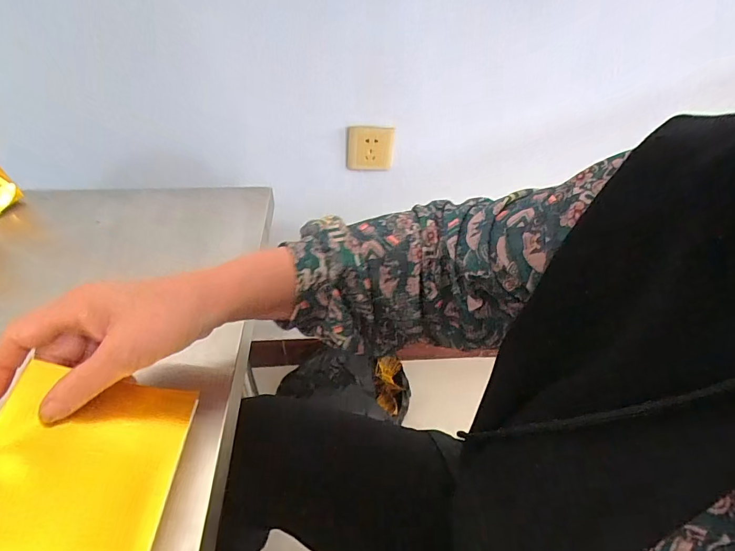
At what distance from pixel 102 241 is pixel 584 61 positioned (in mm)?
742

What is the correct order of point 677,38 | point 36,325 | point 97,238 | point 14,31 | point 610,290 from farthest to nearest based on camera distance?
1. point 677,38
2. point 14,31
3. point 97,238
4. point 610,290
5. point 36,325

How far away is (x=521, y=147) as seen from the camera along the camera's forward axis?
83.1 cm

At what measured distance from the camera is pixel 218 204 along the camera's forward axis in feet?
1.643

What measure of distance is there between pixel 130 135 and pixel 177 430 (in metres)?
0.609

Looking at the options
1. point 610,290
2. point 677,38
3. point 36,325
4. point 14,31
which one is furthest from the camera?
point 677,38

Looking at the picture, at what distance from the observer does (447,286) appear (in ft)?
1.199

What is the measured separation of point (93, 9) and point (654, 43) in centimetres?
85.1

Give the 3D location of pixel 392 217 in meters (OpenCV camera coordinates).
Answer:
(0.022, -0.051, 0.362)

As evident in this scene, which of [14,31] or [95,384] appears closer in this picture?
[95,384]

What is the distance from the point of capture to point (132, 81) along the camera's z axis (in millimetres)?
639

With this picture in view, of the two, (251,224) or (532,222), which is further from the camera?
(251,224)

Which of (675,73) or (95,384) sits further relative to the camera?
(675,73)

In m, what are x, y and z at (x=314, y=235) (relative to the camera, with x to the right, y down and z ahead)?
(-0.043, -0.033, 0.337)

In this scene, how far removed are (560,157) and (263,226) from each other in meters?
0.658

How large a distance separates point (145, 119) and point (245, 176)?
20.1 centimetres

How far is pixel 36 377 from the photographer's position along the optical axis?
0.872ft

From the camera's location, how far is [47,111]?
27.87 inches

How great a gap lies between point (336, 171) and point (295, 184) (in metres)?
0.098

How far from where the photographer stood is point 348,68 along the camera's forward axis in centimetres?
50.0

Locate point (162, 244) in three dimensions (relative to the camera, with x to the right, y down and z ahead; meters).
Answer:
(-0.229, -0.035, 0.466)

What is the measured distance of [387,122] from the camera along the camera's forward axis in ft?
2.332

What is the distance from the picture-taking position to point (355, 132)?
0.741 metres
